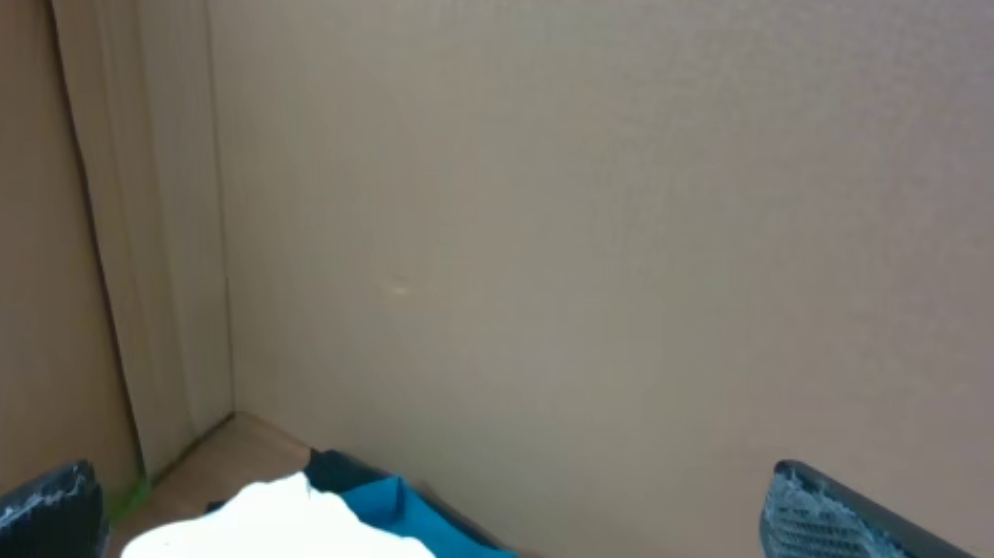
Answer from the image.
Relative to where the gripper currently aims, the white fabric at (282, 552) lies 10.3 centimeters to the left and 30.0 centimeters down.
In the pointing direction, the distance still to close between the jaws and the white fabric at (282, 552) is 24.2 centimeters.
